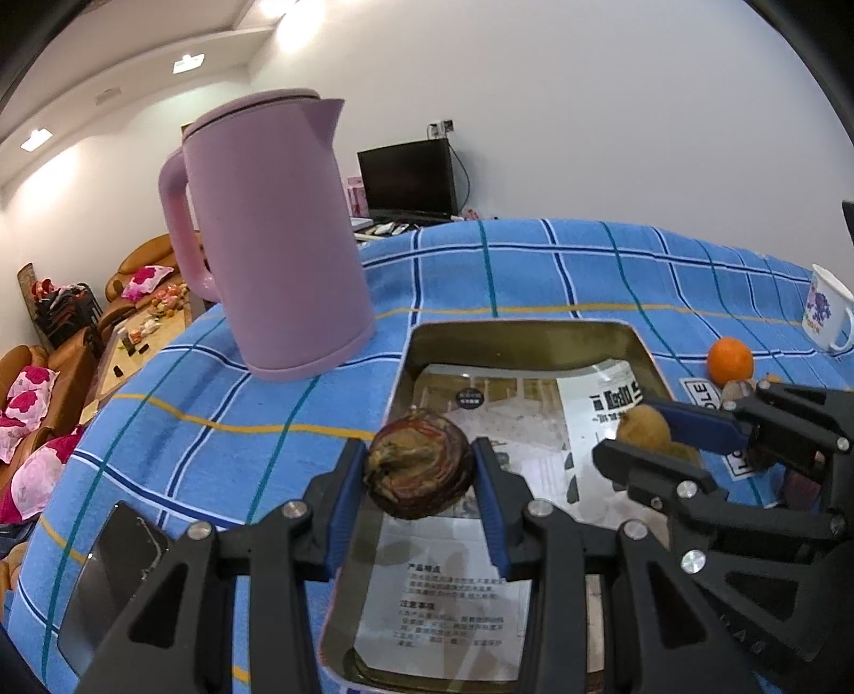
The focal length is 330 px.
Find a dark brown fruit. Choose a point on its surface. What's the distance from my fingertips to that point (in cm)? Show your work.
Where the fingertips would meet: pixel (417, 450), depth ≈ 13.1 cm
Dark brown fruit: pixel (419, 466), depth ≈ 10.0 cm
Ahead = object depth − fingertip depth = 10.0 − 13.1 = -3.1 cm
Right of the fingertips ≈ 0.1 cm
Down from the fingertips ≈ -0.3 cm
Straight-line distance = √(ahead² + right² + down²) = √((-3.1)² + 0.1² + (-0.3)²) = 3.1 cm
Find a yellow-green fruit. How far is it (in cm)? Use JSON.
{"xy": [641, 427], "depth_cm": 10.6}
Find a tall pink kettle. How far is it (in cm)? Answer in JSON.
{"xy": [259, 167], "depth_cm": 17.1}
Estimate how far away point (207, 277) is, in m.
0.28
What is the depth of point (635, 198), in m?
1.00
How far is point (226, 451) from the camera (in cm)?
19.8
